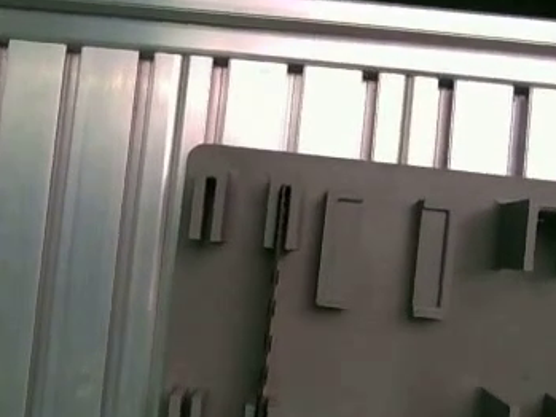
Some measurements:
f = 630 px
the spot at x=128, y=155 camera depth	33.1 cm
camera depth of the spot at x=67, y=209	33.0 cm
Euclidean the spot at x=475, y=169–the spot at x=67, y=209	21.5 cm
